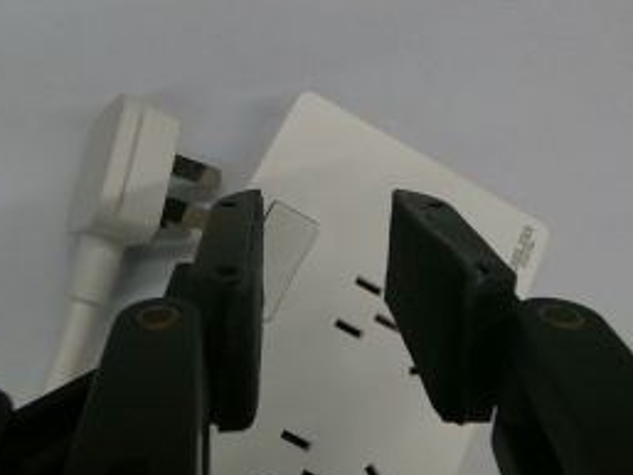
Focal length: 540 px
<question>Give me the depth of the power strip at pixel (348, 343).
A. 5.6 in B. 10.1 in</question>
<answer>A</answer>
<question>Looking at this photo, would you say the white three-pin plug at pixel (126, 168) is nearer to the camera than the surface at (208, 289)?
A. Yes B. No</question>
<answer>B</answer>
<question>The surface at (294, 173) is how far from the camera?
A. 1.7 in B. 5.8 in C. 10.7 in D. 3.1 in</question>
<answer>B</answer>
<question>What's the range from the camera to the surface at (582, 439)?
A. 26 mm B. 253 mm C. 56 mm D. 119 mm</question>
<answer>C</answer>
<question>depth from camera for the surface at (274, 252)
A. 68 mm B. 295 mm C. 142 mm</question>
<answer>C</answer>
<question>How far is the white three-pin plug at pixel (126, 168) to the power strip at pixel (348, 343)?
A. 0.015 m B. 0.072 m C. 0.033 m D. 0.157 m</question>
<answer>B</answer>
